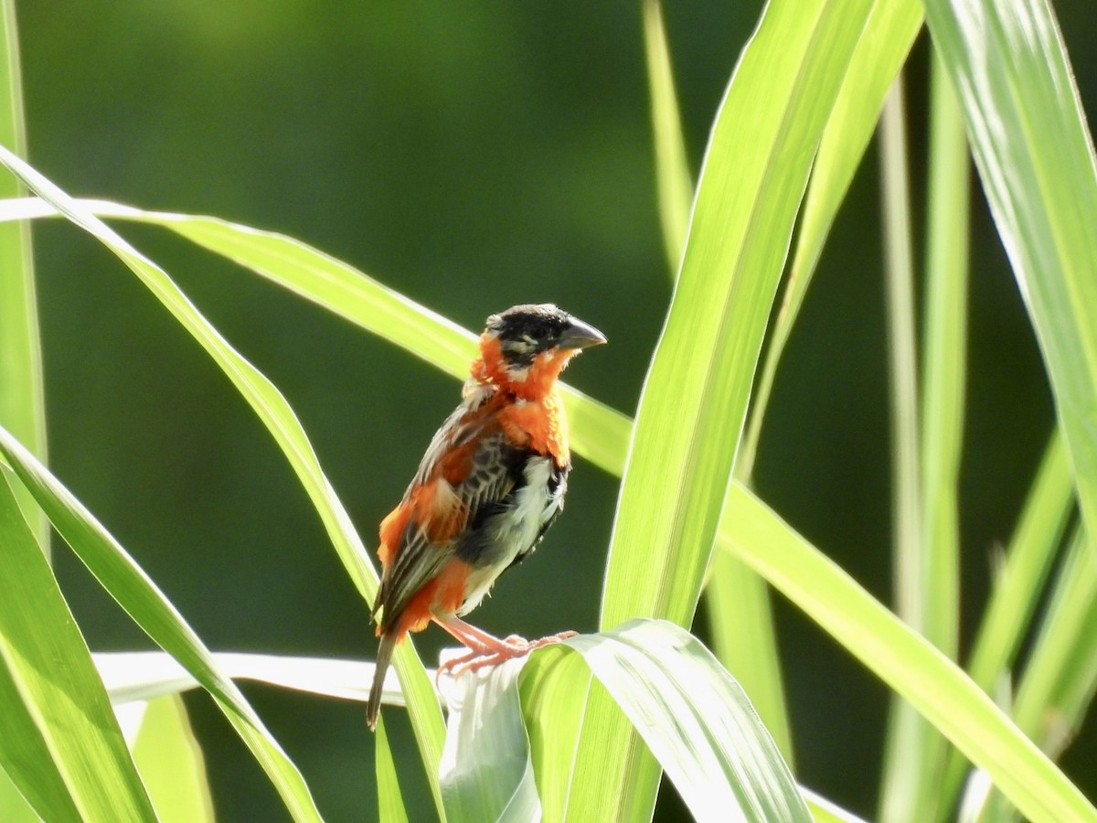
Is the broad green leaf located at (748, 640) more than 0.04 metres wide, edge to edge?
No
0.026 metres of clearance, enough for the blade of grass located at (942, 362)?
Yes
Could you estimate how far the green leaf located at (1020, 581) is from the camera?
0.503 metres
